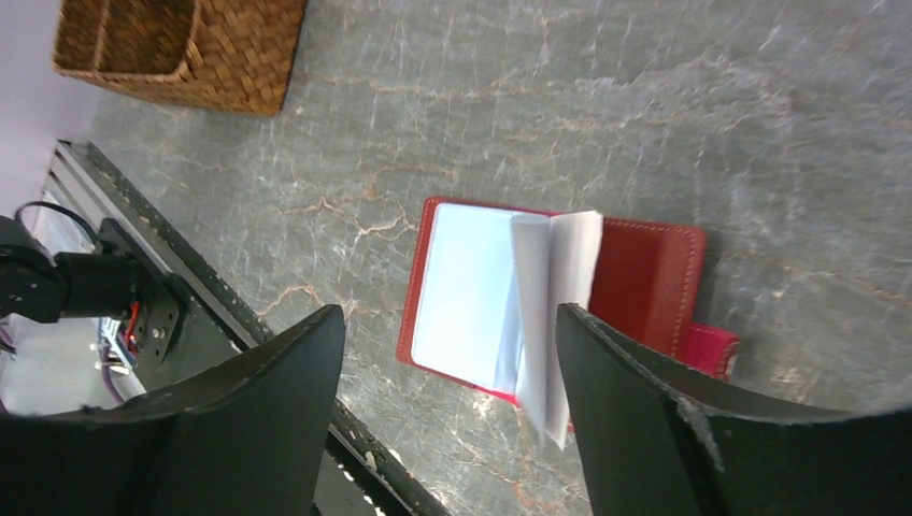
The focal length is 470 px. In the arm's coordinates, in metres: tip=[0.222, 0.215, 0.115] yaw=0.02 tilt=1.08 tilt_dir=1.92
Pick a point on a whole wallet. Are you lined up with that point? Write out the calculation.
Whole wallet: at (645, 280)
Spot straight below the gripper: (524, 312)
Error right in the picture: about 0.044 m
Error up in the picture: about 0.014 m
Picture right, in the arm's axes = (cos(yaw), sin(yaw)) = (cos(0.02), sin(0.02)) = (1.000, 0.020)
Picture up, in the arm's axes = (-sin(yaw), cos(yaw)) = (-0.020, 1.000)
Move = error right * picture right + error up * picture up = 0.044 * (1.000, 0.020) + 0.014 * (-0.020, 1.000) = (0.044, 0.015) m
New position = tip + move = (0.222, 0.215) + (0.044, 0.015) = (0.266, 0.230) m
Length of the move = sqrt(0.044^2 + 0.015^2) = 0.046 m
Lined up (within 0.02 m)? 0.046 >= 0.02, so no
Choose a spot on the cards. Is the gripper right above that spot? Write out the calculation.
Cards: at (462, 290)
Spot straight below the gripper: (524, 312)
Error right in the picture: about -0.053 m
Error up in the picture: about 0.012 m
Picture right, in the arm's axes = (cos(yaw), sin(yaw)) = (cos(0.02), sin(0.02)) = (1.000, 0.020)
Picture up, in the arm's axes = (-sin(yaw), cos(yaw)) = (-0.020, 1.000)
Move = error right * picture right + error up * picture up = -0.053 * (1.000, 0.020) + 0.012 * (-0.020, 1.000) = (-0.053, 0.011) m
New position = tip + move = (0.222, 0.215) + (-0.053, 0.011) = (0.169, 0.226) m
Length of the move = sqrt((-0.053)^2 + 0.011^2) = 0.054 m
Lined up (within 0.02 m)? 0.054 >= 0.02, so no
